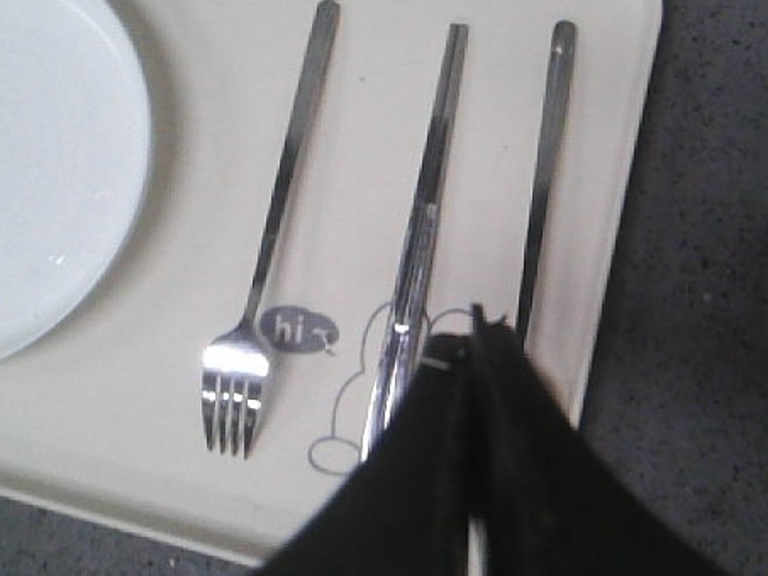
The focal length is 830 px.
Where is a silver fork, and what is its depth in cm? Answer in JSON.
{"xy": [236, 363], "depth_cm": 31.2}
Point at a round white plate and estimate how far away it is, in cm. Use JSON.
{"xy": [36, 126], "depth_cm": 34.6}
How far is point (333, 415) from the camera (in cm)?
31.8
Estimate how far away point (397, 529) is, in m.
0.070
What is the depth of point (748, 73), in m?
0.326
